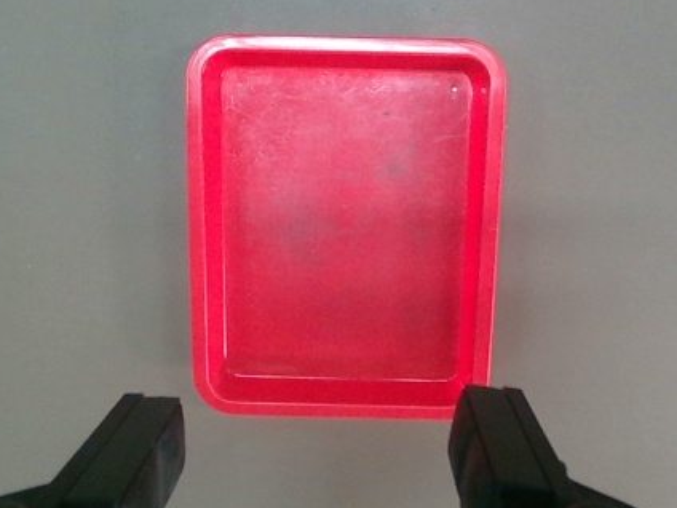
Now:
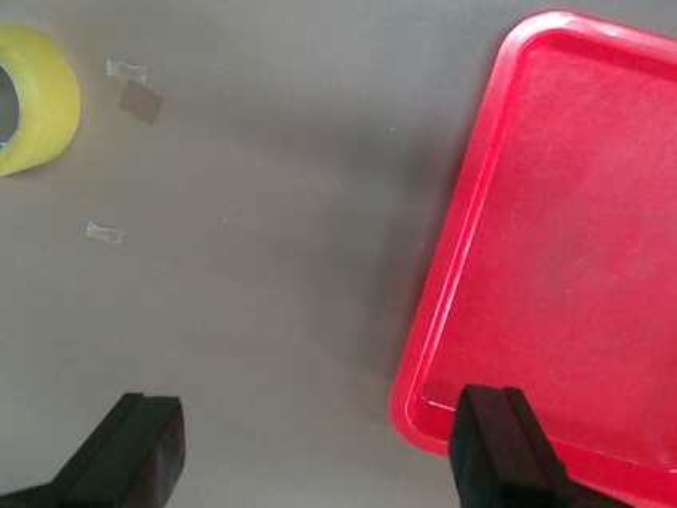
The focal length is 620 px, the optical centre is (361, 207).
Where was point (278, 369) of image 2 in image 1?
[107, 382]
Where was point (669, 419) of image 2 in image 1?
[429, 335]
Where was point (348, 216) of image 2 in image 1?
[125, 236]
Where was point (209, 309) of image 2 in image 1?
[36, 345]
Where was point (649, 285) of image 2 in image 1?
[372, 228]
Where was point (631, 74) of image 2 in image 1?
[300, 70]
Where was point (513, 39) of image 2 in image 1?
[194, 65]
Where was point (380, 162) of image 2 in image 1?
[136, 185]
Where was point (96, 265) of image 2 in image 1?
out of view
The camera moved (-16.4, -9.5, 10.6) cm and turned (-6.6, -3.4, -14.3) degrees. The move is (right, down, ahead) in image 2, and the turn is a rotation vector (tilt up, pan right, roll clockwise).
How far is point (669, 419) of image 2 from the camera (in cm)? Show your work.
Match in image 1: (429, 335)
Lens distortion: small
With the camera's turn undone = (429, 335) rotated by (6.6, 3.4, 14.3) degrees = (440, 280)
Shift in x = 440 - 669 = -229 px
Pixels from centre = 440 - 361 = 79 px
Depth = (focal length * move right - pixels from centre * move ahead) / shift = (620 * (-16.4) - 79 * 10.6) / (-229) = (-10168 - 837.4) / (-229) = -11005.4 / (-229) = 48.1 cm
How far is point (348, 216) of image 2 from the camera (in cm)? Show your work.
Match in image 1: (125, 236)
Lens distortion: small
With the camera's turn undone = (125, 236) rotated by (6.6, 3.4, 14.3) degrees = (173, 111)
Shift in x = 173 - 348 = -175 px
Pixels from centre = 173 - 361 = -188 px
Depth = (focal length * move right - pixels from centre * move ahead) / shift = (620 * (-16.4) - (-188) * 10.6) / (-175) = (-10168 - (-1992.8)) / (-175) = -8175.2 / (-175) = 46.7 cm
